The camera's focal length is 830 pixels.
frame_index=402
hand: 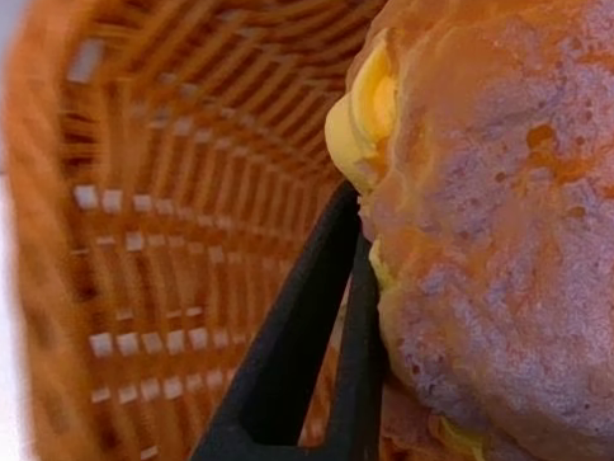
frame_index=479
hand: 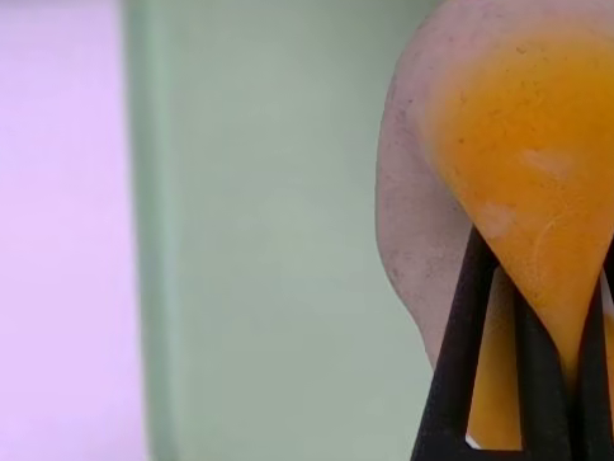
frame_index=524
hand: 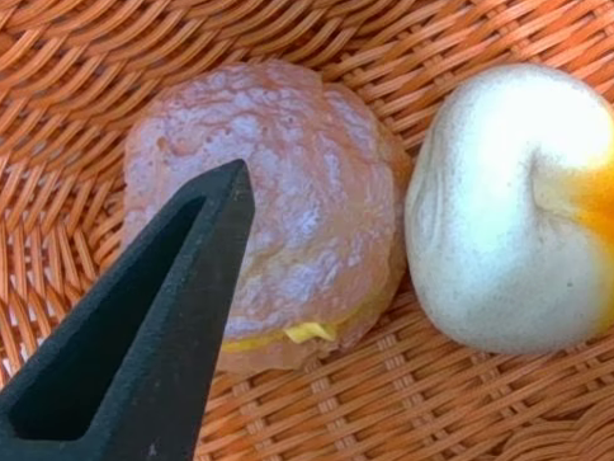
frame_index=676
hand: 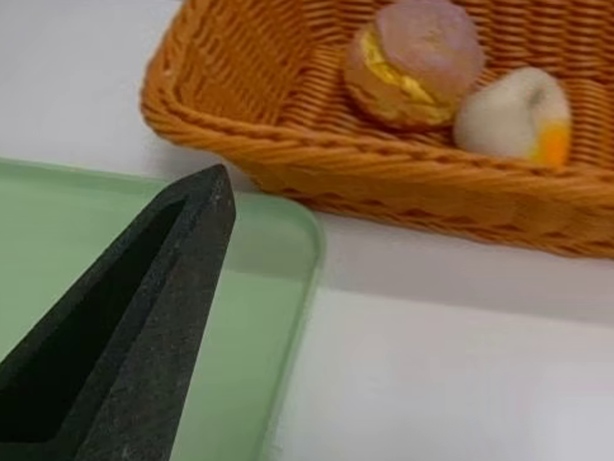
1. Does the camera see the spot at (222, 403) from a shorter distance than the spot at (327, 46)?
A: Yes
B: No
A
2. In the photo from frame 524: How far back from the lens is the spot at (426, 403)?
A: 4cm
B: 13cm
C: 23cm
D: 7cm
C
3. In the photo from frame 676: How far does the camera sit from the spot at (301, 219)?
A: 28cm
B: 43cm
B
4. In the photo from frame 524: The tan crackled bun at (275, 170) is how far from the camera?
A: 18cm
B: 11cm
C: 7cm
A
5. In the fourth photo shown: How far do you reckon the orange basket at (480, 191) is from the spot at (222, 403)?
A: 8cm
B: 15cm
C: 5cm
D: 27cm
B
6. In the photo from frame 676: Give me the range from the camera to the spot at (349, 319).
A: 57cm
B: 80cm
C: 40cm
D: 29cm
C
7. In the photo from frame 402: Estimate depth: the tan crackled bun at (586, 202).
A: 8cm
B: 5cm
A
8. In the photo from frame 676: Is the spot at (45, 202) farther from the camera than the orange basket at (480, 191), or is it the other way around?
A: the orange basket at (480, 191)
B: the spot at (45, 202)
B
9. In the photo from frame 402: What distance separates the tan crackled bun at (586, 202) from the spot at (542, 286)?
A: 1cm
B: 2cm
A
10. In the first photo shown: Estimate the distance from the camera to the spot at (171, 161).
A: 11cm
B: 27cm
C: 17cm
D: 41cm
C
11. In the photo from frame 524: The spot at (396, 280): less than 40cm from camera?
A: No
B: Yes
B
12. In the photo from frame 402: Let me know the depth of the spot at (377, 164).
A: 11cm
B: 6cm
A
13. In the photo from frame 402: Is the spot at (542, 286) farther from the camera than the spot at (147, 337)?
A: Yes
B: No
B
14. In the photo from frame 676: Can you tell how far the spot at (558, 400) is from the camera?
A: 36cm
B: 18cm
A
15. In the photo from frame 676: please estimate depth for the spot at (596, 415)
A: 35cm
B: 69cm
A
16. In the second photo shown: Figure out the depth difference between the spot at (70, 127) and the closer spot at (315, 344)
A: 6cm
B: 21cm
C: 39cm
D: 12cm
A
